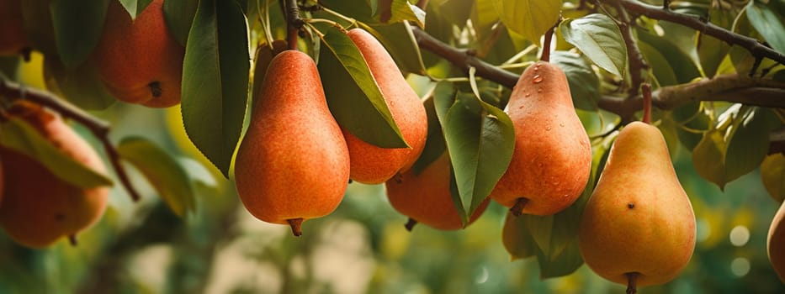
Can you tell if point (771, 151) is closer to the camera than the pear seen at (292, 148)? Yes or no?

No

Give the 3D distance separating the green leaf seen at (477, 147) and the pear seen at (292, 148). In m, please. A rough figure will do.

0.12

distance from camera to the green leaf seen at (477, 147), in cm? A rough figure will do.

76

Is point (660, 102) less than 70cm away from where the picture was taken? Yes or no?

No

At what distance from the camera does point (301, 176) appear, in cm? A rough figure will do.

70

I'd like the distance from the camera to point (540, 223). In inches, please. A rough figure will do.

33

